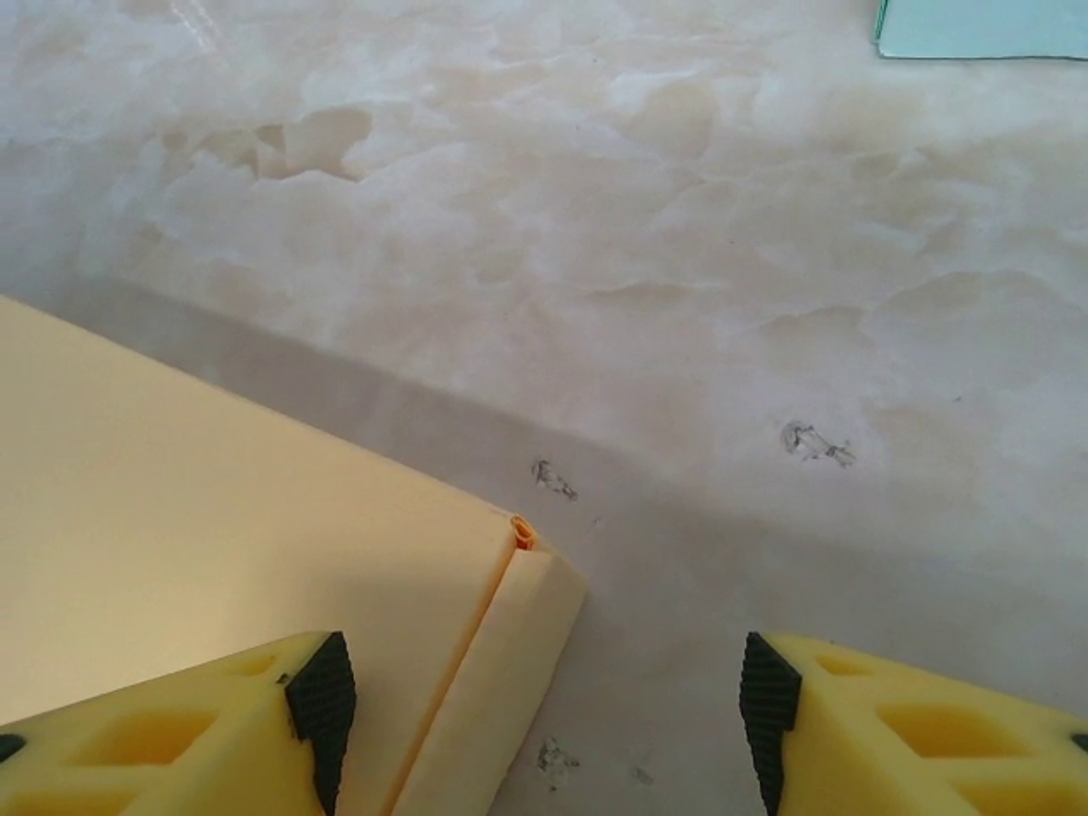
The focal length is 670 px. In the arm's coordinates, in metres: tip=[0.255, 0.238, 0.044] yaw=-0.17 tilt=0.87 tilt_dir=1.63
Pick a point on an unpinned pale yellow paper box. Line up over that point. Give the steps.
Unpinned pale yellow paper box: at (187, 527)
Spot straight below the gripper: (597, 673)
Gap right in the picture: about -0.060 m
Gap up in the picture: about 0.022 m
Picture right, in the arm's axes = (cos(yaw), sin(yaw)) = (cos(-0.17), sin(-0.17)) = (0.986, -0.169)
Picture up, in the arm's axes = (-sin(yaw), cos(yaw)) = (0.169, 0.986)
Move = gap right * picture right + gap up * picture up = -0.060 * (0.986, -0.169) + 0.022 * (0.169, 0.986) = (-0.055, 0.032) m
New position = tip + move = (0.255, 0.238) + (-0.055, 0.032) = (0.200, 0.270) m
Distance to move = sqrt((-0.055)^2 + 0.032^2) = 0.064 m
Lined up before the move (within 0.02 m)? 0.064 >= 0.02, so no
